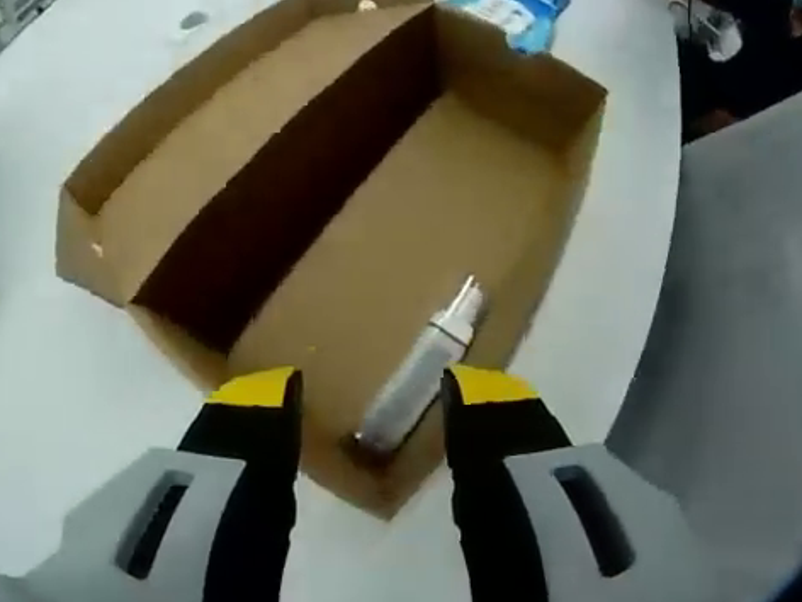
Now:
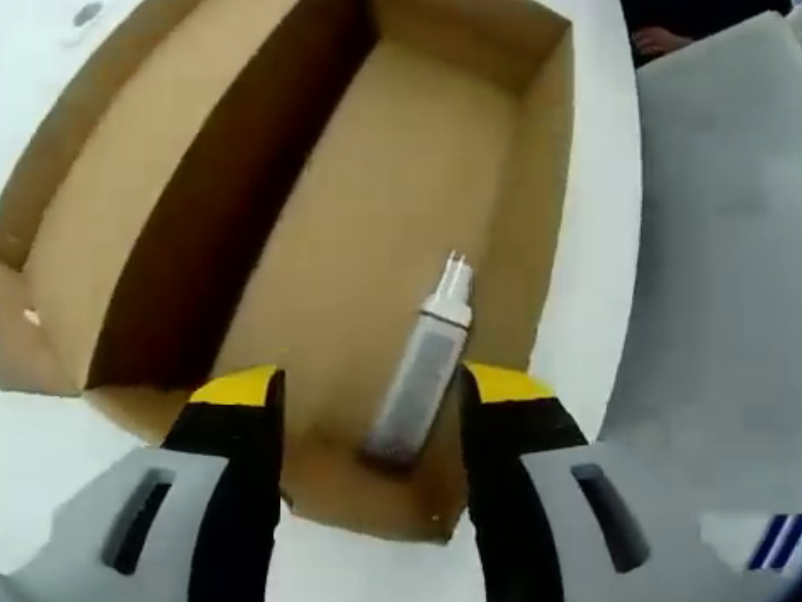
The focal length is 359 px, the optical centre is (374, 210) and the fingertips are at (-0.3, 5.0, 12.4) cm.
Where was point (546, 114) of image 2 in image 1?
[573, 170]
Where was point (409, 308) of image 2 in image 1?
[422, 322]
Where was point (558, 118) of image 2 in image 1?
[580, 173]
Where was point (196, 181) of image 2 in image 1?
[254, 185]
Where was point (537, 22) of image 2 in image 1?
[580, 90]
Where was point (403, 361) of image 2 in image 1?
[405, 363]
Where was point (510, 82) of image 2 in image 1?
[551, 140]
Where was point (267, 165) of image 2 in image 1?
[323, 183]
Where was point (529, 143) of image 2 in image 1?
[554, 195]
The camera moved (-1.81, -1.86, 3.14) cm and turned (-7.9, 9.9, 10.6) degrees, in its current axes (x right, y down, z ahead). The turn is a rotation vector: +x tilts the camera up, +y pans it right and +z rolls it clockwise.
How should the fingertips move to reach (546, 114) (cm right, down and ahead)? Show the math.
Match in image 1: (573, 170)
Lens distortion: too large to triangulate
Estimated depth ≈ 19.5 cm
Right of the camera ≈ 10.4 cm
Down from the camera ≈ -5.8 cm
From the fingertips = (right, down, depth) - fingertips = (10.4, -5.8, 19.5) - (-0.3, 5.0, 12.4) = (10.7, -10.8, 7.1) cm
Would the fingertips close on that exact spot? no
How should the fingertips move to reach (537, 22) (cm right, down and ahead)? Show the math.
Match in image 1: (580, 90)
Lens distortion: noticeable, but triangulation still works here
Without the rotation = (580, 90) rotated by (7.9, -9.9, -10.6) degrees = (486, 13)
Disparity in x = 486 - 537 = -51 px
Pixels from centre = 486 - 374 = 112 px
Depth = (focal length * move right - pixels from centre * move ahead) / disparity = (359 * (-1.81) - 112 * 3.14) / (-51) = (-649.79 - 351.68) / (-51) = -1001.47 / (-51) = 19.6 cm
Right of the camera ≈ 10.8 cm
Down from the camera ≈ -12.4 cm
From the fingertips = (right, down, depth) - fingertips = (10.8, -12.4, 19.6) - (-0.3, 5.0, 12.4) = (11.1, -17.4, 7.2) cm
Would the fingertips close on that exact spot? no
